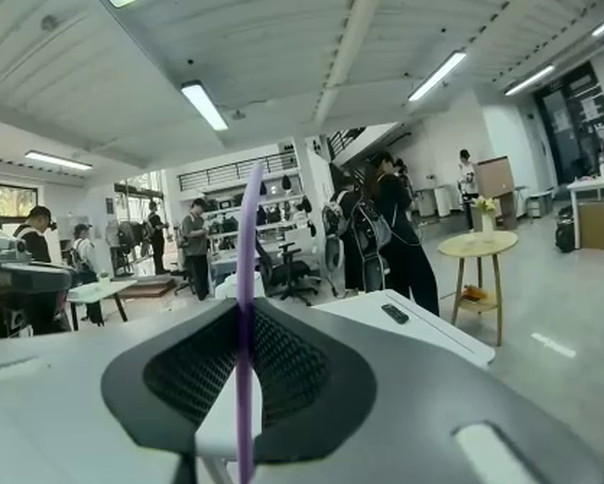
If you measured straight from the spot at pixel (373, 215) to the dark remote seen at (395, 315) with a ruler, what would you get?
Around 1.0 meters

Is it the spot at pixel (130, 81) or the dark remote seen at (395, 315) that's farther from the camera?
The spot at pixel (130, 81)

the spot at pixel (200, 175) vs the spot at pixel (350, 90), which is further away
The spot at pixel (200, 175)

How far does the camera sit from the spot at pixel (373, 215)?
Around 1.7 meters

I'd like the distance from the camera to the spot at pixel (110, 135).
Around 2.2 meters

